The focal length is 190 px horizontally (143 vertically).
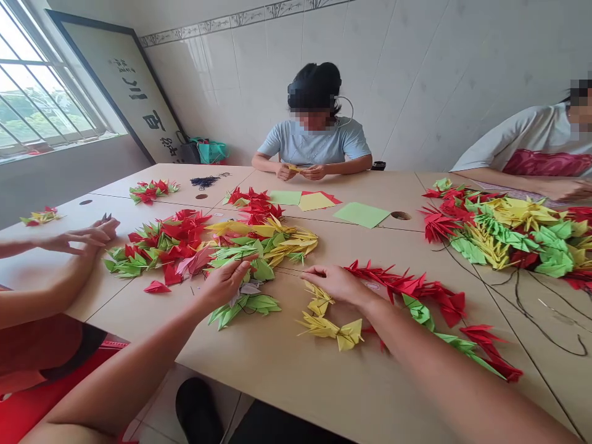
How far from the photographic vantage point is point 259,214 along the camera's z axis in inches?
21.96

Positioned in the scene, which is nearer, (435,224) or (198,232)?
(198,232)

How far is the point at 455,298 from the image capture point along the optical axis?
409 mm

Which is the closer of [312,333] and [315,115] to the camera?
[312,333]

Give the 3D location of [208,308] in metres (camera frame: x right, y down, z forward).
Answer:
(-0.134, 0.176, 0.277)

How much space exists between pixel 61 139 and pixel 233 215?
69.36 inches

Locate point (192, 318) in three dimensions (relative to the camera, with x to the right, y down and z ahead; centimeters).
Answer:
(-15.2, 18.9, 26.1)

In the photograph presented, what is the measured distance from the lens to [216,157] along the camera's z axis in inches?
75.74

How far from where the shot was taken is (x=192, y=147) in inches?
74.19

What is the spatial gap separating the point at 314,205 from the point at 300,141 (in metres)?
0.516

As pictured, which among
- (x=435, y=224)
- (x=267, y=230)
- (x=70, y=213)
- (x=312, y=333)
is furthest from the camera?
(x=70, y=213)

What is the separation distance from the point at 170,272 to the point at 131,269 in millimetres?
115

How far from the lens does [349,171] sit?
0.912 meters

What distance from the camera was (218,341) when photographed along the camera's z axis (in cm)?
31.0

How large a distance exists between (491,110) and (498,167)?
1171 millimetres

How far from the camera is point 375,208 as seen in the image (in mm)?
705

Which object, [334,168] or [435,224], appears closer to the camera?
[435,224]

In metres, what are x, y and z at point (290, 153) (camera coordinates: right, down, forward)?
(-0.038, -0.467, 1.016)

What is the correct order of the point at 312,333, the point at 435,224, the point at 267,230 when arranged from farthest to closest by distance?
the point at 435,224
the point at 267,230
the point at 312,333

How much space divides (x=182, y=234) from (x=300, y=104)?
0.775 metres

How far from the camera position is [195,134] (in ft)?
6.290

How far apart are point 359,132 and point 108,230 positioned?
1.104m

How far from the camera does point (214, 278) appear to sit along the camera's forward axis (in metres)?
0.304
